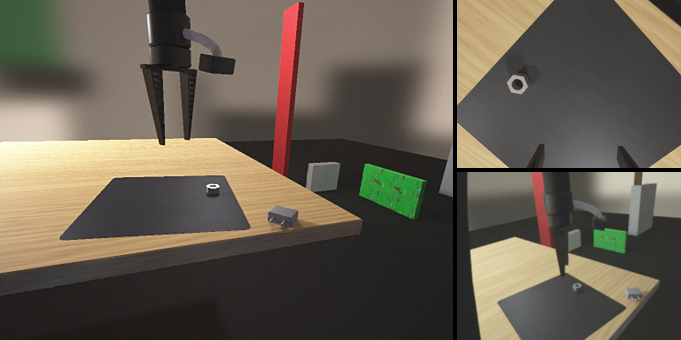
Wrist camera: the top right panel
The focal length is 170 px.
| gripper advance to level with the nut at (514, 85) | 11.2 centimetres. |
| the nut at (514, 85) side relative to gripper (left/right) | Left. |
